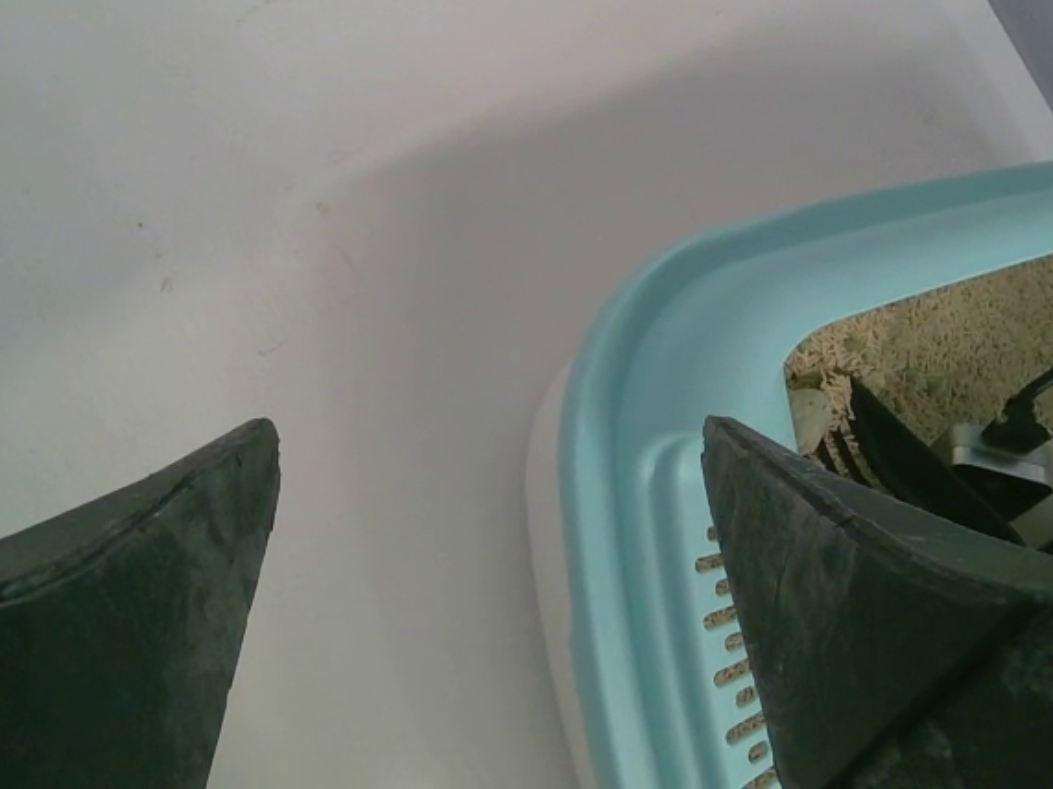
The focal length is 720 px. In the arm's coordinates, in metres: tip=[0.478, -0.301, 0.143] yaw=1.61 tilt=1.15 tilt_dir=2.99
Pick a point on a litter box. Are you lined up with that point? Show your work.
Litter box: pixel (692, 338)
Going straight down, the gripper lands at: (359, 472)
Offset right in the image: about 0.072 m
Offset up in the image: about 0.033 m
Image right, in the arm's axes = (cos(yaw), sin(yaw)) = (cos(1.61), sin(1.61)) = (-0.039, 0.999)
Image up, in the arm's axes = (-sin(yaw), cos(yaw)) = (-0.999, -0.039)
Move = offset right * image right + offset up * image up = 0.072 * (-0.039, 0.999) + 0.033 * (-0.999, -0.039) = (-0.036, 0.071) m
New position = tip + move = (0.478, -0.301) + (-0.036, 0.071) = (0.442, -0.230) m
Distance to move = sqrt((-0.036)^2 + 0.071^2) = 0.080 m
Lined up (within 0.02 m)? 0.080 >= 0.02, so no
